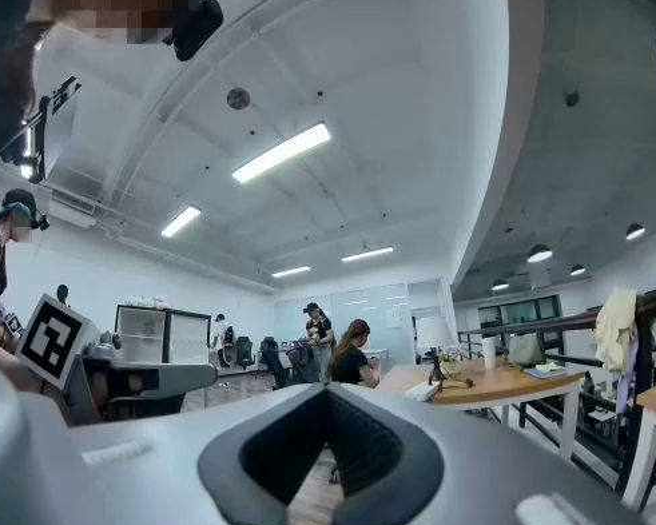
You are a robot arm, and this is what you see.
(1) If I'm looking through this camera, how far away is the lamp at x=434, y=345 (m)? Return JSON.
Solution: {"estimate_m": 0.942}
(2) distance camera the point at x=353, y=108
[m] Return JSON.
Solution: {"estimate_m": 2.317}
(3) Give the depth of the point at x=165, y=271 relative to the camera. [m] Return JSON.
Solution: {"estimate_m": 3.851}
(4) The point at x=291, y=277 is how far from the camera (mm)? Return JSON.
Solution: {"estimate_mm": 6375}
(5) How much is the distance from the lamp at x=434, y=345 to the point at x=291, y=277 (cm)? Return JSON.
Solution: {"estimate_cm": 570.1}
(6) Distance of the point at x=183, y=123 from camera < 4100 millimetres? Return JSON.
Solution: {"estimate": true}
